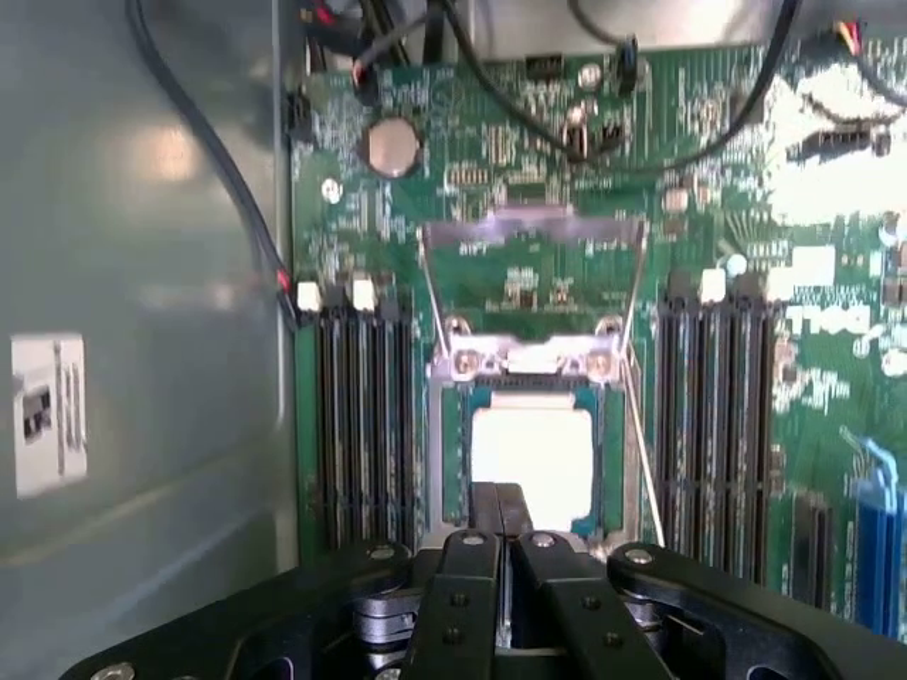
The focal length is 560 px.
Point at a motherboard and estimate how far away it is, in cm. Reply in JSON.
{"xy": [468, 258], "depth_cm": 20.5}
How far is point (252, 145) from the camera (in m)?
0.189
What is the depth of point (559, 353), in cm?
19.7
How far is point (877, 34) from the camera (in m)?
0.180
